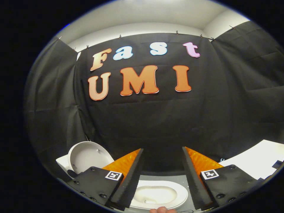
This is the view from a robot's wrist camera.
camera to the spot at <176, 96> distance pls
Tell me briefly.
Answer:
The z-distance from the camera to the spot at <176, 96> is 95.5 cm.
From where this photo was taken, how far away is the spot at <162, 140>? Tell me briefly.
Answer:
Looking through the camera, the spot at <162, 140> is about 101.0 cm away.
Give the depth of the spot at <189, 134> relative to the camera. Tell me briefly.
Answer:
The distance from the camera to the spot at <189, 134> is 94.0 cm.
does the camera sit more than 50 cm from the spot at <136, 123>
Answer:
yep
